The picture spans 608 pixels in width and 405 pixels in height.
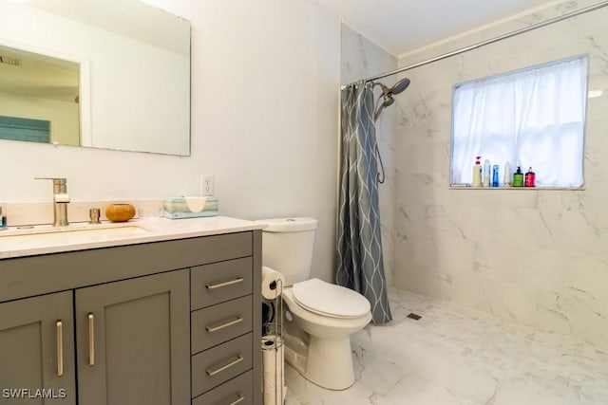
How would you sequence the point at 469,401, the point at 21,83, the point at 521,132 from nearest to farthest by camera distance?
1. the point at 21,83
2. the point at 469,401
3. the point at 521,132

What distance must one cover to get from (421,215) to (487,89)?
1162 millimetres

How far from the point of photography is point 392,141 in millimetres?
2791

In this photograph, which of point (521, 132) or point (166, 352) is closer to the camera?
point (166, 352)

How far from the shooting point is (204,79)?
1.53 m

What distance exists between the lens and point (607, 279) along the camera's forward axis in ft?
5.90

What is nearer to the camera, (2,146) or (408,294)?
(2,146)

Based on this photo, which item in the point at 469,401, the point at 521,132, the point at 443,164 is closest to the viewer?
the point at 469,401

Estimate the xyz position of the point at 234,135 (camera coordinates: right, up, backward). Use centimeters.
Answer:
(-41, 39, -165)

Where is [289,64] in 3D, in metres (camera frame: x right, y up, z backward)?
(-0.10, 0.93, -1.91)

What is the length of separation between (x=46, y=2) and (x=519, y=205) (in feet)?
9.63

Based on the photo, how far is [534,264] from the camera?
207 cm

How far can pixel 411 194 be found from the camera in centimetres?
271

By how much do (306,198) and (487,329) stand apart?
5.36 ft

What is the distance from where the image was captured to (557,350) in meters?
1.80

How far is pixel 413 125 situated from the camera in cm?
269

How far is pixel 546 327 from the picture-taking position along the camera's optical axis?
6.65 ft

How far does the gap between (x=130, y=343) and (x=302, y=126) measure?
1.60 meters

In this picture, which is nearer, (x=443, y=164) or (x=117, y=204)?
(x=117, y=204)

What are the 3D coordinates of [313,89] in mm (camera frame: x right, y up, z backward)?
(66, 823, -2062)

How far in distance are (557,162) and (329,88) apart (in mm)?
1694

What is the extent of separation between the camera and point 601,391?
4.70ft

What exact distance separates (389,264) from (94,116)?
256 centimetres
